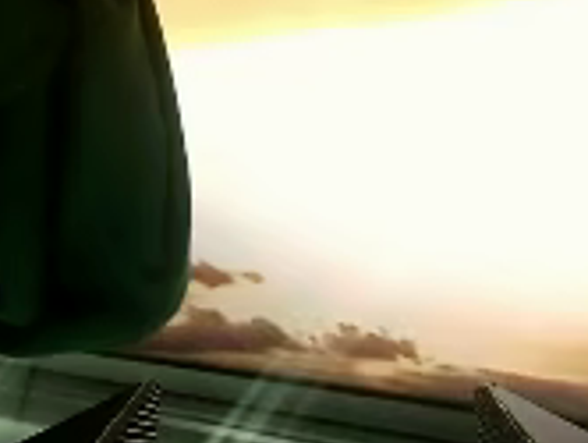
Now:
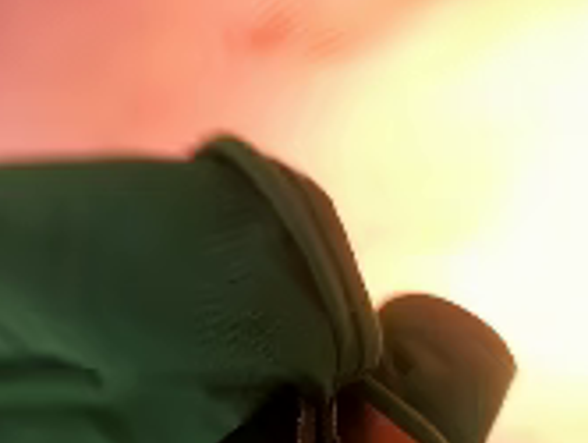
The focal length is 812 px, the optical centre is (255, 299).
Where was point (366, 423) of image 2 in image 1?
on the gripper
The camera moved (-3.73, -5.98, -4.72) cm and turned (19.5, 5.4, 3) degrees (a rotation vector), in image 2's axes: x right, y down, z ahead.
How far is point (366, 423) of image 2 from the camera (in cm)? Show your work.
Same point in image 1: it moves with the camera, so can't triangulate
Depth by eye ≈ 13.7 cm
